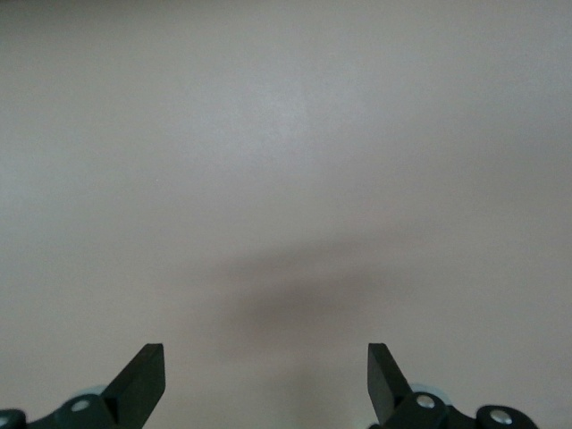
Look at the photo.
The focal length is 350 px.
Can you measure the point at 432,372 to the point at 394,398, in millimetres? Number only.
Answer: 602
How far does the point at 394,398 lie from the point of view of this shot, in millimetres? Number only.
Answer: 113
From where this photo was taken, how far away is the point at 291,170, in millimetres? Number only.
Answer: 576
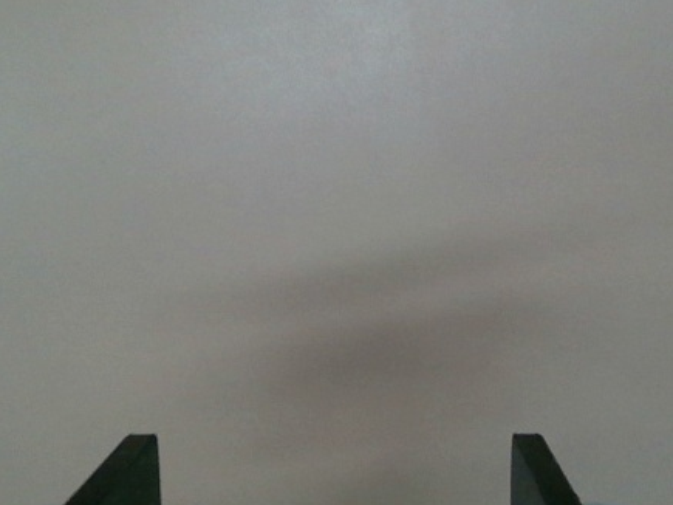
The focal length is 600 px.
Can you measure the point at 260,54 to the point at 523,270, in millimetres? Number only.
Answer: 325
How far does the point at 260,54 lie from the point of view of this shot, in millimetres? Number only.
Answer: 554
From where this photo was taken, how far away is the point at 387,491, in millimetres? Number only.
Answer: 641
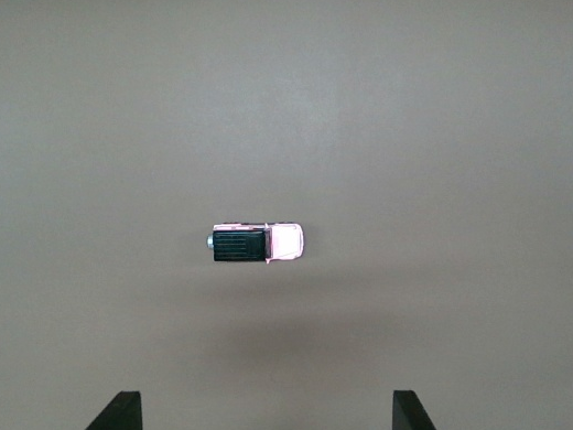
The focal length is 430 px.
Can you measure the point at 411,77 to the point at 265,203, in millimetres? Number only.
Answer: 267
How far does the point at 13,133 lie from the point of view of this shot, in millimetres? Number only.
Answer: 620
From where this photo was taken, how far away is the point at 207,417, in millimetres? Number only.
Answer: 652
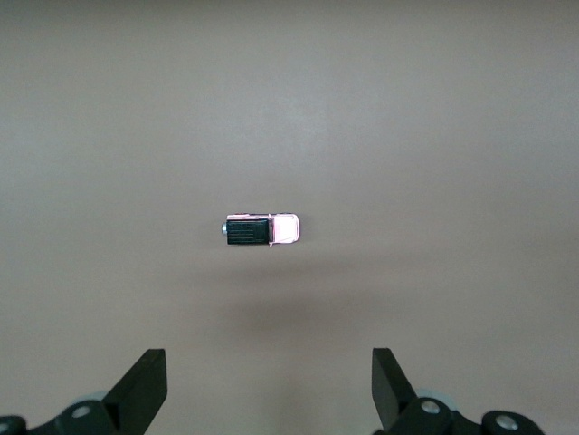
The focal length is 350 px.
Can you measure the point at 286,279 to the point at 355,41, in millimetres? Number only.
Answer: 431
How far does the point at 286,279 lie from the point of view of this shot, in millimetres? Number only.
Answer: 645
From where this photo was taken, how far away is the point at 403,174, in millimetres? Number only.
Answer: 616
